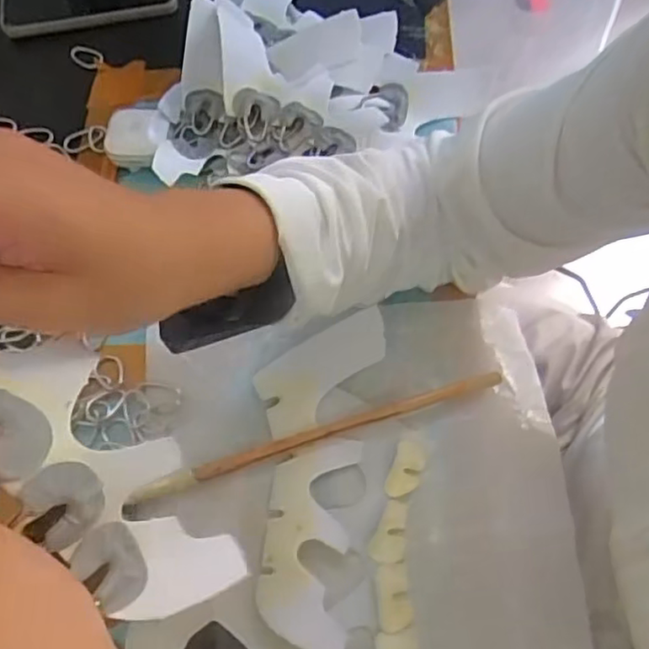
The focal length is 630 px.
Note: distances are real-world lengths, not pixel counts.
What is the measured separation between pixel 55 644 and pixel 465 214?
0.289 metres

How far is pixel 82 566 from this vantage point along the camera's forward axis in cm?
21.8

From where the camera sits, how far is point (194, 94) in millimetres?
523

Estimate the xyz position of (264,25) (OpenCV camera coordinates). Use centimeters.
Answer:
(-5.3, -26.7, 57.8)

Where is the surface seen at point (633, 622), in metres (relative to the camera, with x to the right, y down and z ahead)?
(0.148, 0.142, 0.294)

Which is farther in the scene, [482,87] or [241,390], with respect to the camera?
[482,87]

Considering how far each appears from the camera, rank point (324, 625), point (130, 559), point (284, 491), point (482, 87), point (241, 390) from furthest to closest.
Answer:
point (482, 87)
point (241, 390)
point (284, 491)
point (324, 625)
point (130, 559)

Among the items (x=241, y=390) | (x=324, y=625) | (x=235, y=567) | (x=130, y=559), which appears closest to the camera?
(x=130, y=559)

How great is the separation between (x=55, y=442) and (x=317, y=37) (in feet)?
1.392

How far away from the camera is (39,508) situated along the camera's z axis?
0.202 meters

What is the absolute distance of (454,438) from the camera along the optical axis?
0.400m

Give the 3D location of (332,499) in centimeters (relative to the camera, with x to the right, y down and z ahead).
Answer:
(0.5, 10.9, 38.8)

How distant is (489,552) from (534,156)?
0.226m

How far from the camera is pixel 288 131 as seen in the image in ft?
1.653

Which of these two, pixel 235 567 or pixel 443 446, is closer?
pixel 235 567

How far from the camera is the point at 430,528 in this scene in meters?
0.377

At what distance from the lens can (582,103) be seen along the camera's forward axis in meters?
0.305

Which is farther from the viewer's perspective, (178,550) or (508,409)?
(508,409)

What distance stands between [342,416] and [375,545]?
8.3cm

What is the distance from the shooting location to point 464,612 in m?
0.355

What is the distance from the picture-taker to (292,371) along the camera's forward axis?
1.388 ft

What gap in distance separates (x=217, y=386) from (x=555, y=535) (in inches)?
9.26

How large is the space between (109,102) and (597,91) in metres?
0.448
